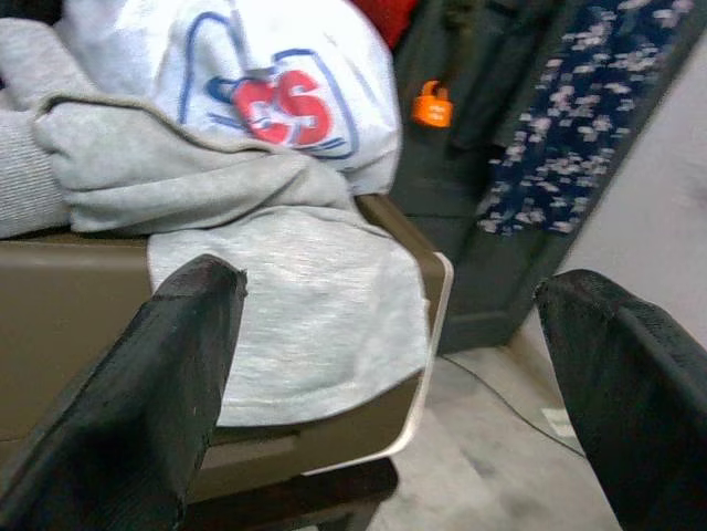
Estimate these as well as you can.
Given the surface at x=70, y=53 and the surface at x=652, y=455, the farther one from the lens is the surface at x=70, y=53.
Given the surface at x=429, y=312 and the surface at x=309, y=322, the farther one from the lens is the surface at x=429, y=312.
Given the surface at x=97, y=159 and the surface at x=309, y=141, the farther one from the lens is the surface at x=309, y=141.
As the crow flies, the surface at x=97, y=159 to the surface at x=309, y=322 is 0.157 m.
The 3D distance between the surface at x=429, y=312 and the surface at x=621, y=385 comes to 0.306 m.
